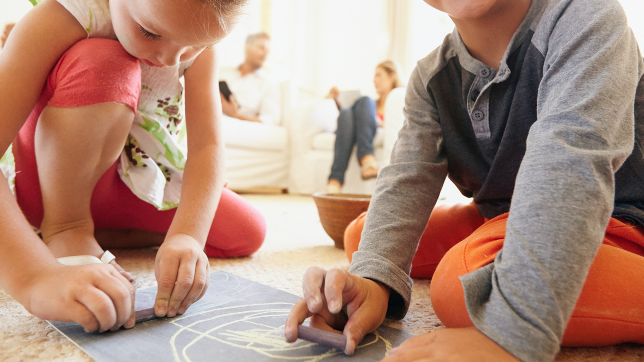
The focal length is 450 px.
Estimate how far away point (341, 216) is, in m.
0.941
